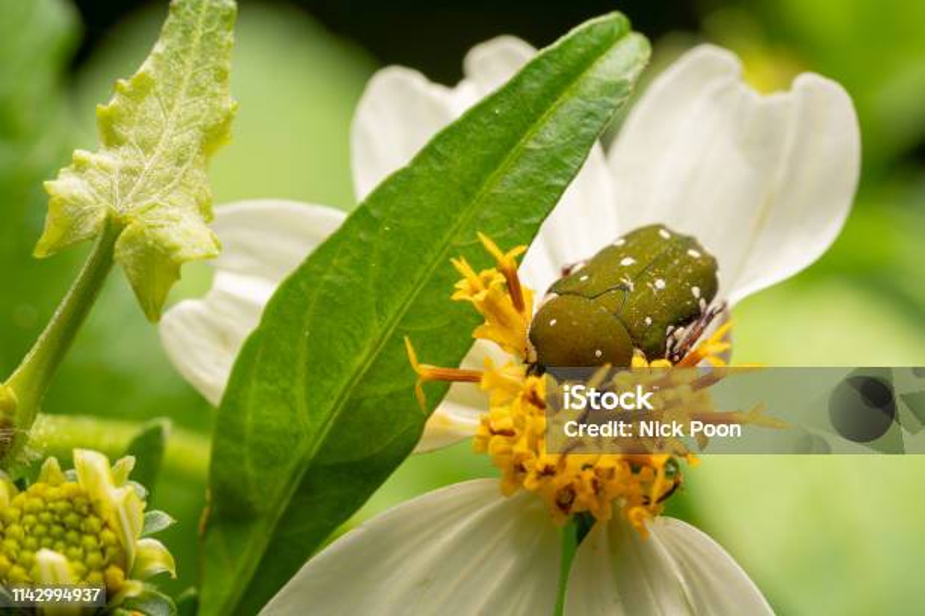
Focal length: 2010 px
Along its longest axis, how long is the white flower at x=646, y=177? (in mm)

42 mm

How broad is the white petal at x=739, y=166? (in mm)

13 mm

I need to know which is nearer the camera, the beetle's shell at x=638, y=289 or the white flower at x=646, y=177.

the beetle's shell

